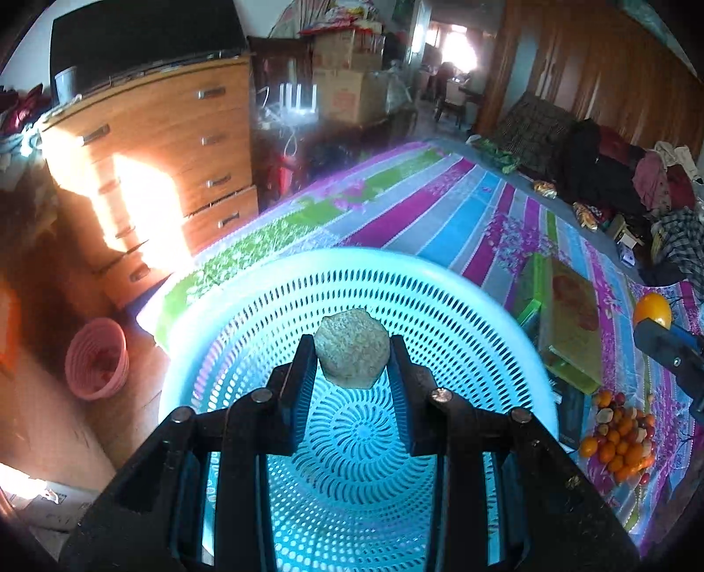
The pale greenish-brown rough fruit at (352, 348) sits 10.3 cm from the camera.
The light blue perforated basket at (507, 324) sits 24.7 cm from the camera.
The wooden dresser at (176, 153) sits 70.5 cm from the camera.
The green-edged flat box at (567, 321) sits 27.1 cm from the camera.
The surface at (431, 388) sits 8.3 cm from the camera.
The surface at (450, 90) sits 348.0 cm from the camera.
